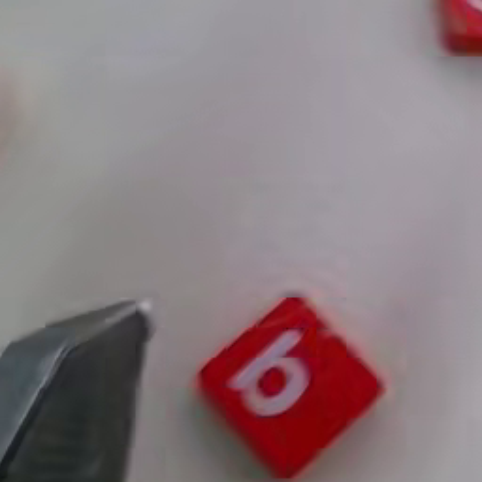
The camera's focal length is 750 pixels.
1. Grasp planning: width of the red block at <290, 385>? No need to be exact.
Approximately 3 cm.
